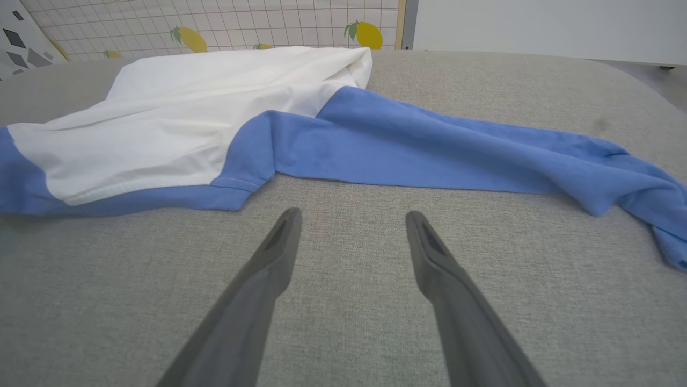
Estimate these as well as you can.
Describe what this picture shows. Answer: A gripper's two dark fingers point toward a crumpled blue and white piece of fabric lying on a grey surface, with a lemon-patterned grid behind it.
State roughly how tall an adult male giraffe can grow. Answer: An adult male giraffe can grow to about 5.5 metres tall.
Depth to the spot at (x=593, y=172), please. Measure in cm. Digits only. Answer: 18.0
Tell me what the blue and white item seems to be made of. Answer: It seems to be made of soft cloth.
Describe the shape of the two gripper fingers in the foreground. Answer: Long and tapering, with blunt tips
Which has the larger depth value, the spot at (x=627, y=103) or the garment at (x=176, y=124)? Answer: spot at (x=627, y=103)
